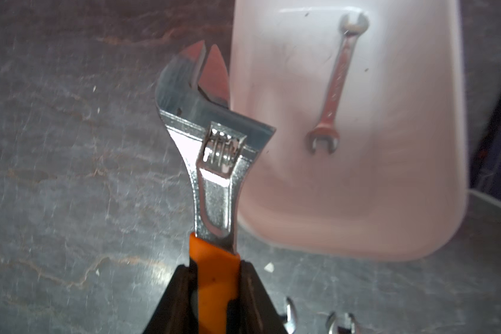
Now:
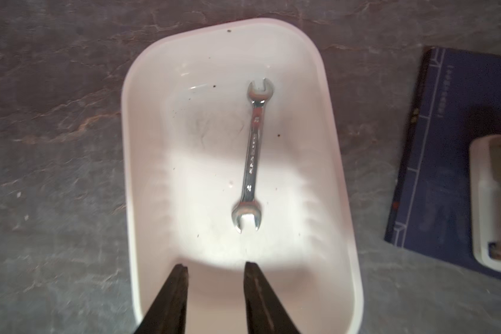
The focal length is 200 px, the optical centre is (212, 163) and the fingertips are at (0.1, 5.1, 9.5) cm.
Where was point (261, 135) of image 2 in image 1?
[348, 66]
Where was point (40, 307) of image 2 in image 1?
[99, 194]
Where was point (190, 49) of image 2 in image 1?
out of view
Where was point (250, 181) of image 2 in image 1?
[330, 108]
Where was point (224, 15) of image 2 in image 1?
out of view
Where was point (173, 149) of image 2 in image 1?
[255, 66]
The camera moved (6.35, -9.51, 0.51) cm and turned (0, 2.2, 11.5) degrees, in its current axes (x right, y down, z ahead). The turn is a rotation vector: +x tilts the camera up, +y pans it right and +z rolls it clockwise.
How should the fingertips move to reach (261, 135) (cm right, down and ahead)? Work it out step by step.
In image 1: (348, 66)
Lens distortion: small
Corrected for the turn = (348, 66) rotated by (0, -2.2, -11.5) degrees = (316, 44)
Parallax in y = 44 − 135 = -91 px
Pixels from centre = 44 − 163 = -119 px
Depth = (focal length × move down − pixels from centre × move ahead) / parallax = (200 × (-9.51) − (-119) × 0.51) / (-91) = (-1902 − (-60.69)) / (-91) = -1841.31 / (-91) = 20.2 cm
Right of the camera = (x − centre x) × depth / focal length = (261 − 212) × 20.2 / 200 = 4.9 cm
Down from the camera = (y − centre y) × depth / focal length = (135 − 163) × 20.2 / 200 = -2.8 cm
Offset = (right, down, depth) − fingertips = (4.9, -2.8, 20.2) − (0.1, 5.1, 9.5) = (4.8, -7.9, 10.7) cm
Would the fingertips close on that exact spot? no
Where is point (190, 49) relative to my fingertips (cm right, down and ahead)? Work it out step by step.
In image 1: out of view, so can't triangulate
Depth ≈ 18.3 cm
Right of the camera ≈ -2.0 cm
Down from the camera ≈ -9.8 cm
Offset = (right, down, depth) − fingertips = (-2.0, -9.8, 18.3) − (0.1, 5.1, 9.5) = (-2.1, -14.9, 8.8) cm
Would the fingertips close on that exact spot? no
